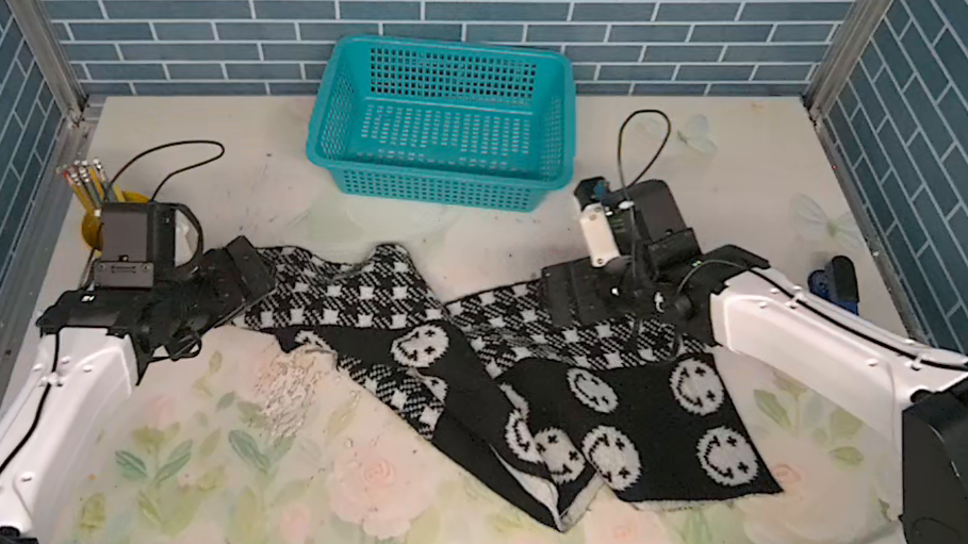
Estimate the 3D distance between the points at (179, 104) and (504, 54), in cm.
51.6
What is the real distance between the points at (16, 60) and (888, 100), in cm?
123.4
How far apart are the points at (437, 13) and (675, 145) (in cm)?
41.3
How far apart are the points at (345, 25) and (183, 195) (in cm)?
34.1
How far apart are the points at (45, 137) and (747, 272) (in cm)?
101.2
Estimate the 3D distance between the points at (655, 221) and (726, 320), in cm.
11.9
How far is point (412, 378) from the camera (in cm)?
90.3
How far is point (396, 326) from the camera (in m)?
0.921
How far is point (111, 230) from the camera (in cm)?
65.9
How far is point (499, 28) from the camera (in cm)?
115.7
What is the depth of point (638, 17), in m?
1.150
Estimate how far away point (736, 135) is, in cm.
120.9
